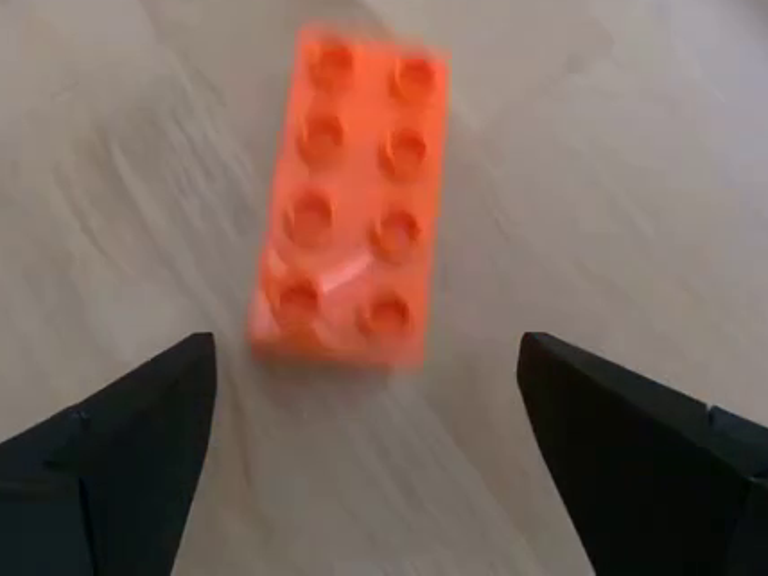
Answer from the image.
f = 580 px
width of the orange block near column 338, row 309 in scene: 3 centimetres.
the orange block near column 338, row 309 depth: 10 centimetres.
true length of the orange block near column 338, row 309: 6 centimetres.
